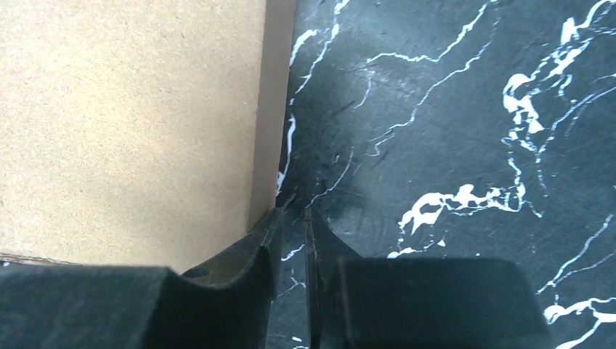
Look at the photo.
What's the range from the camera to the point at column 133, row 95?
13.5 cm
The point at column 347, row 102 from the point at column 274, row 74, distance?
3.8 cm
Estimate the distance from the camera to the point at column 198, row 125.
13.4 cm
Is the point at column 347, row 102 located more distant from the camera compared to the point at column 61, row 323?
yes
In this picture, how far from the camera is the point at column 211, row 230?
13.9 cm
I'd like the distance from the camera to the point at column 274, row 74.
14.1 cm
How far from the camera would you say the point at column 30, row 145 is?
14.0 cm
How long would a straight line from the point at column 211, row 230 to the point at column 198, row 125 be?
4.6 cm
